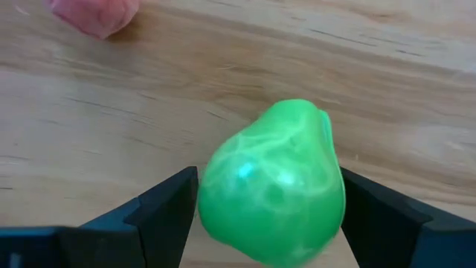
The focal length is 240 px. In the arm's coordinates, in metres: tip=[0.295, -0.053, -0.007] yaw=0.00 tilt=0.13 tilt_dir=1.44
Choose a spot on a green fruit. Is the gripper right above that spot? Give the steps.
Green fruit: at (275, 187)
Spot straight below the gripper: (265, 177)
Offset right in the picture ≈ -0.001 m
Offset up in the picture ≈ 0.012 m, ignoring height (the point only appears below the landing spot because of the viewpoint)
Picture right, in the arm's axes = (cos(yaw), sin(yaw)) = (cos(0.00), sin(0.00)) = (1.000, 0.000)
Picture up, in the arm's axes = (-sin(yaw), cos(yaw)) = (0.000, 1.000)
Move = offset right × picture right + offset up × picture up = -0.001 × (1.000, 0.000) + 0.012 × (0.000, 1.000) = (-0.001, 0.012) m
New position = tip + move = (0.295, -0.053) + (-0.001, 0.012) = (0.294, -0.041) m
Distance to move = √((-0.001)² + 0.012²) = 0.012 m
Lined up (within 0.02 m)? 0.012 < 0.02, so yes
